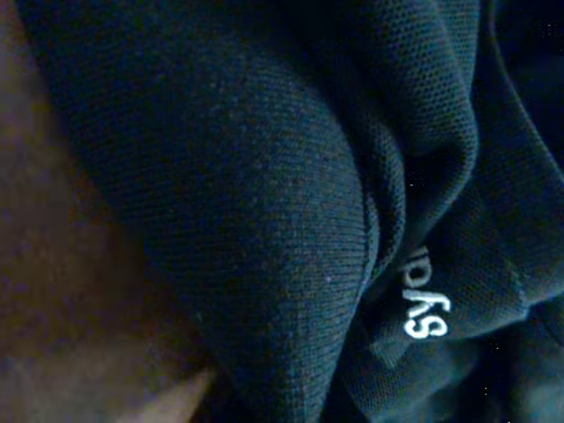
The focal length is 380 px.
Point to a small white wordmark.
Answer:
(427, 308)

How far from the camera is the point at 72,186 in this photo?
0.074 meters

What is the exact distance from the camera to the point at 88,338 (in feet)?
0.258

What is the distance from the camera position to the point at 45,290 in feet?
0.242

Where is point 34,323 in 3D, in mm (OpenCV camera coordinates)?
(-47, 21, 73)

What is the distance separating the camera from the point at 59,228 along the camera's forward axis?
0.242 ft

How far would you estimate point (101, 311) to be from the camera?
0.261 ft

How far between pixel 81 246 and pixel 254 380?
4.2 cm

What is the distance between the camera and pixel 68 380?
7.8cm

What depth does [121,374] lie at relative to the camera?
0.083m

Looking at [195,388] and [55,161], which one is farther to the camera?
[195,388]

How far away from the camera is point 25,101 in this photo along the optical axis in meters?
0.069

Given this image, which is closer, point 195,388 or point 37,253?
point 37,253

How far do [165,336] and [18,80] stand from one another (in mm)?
59

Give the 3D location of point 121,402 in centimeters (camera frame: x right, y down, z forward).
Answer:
(-3.5, 4.2, 8.4)

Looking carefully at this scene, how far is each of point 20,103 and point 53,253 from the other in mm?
28

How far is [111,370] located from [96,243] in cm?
2.8
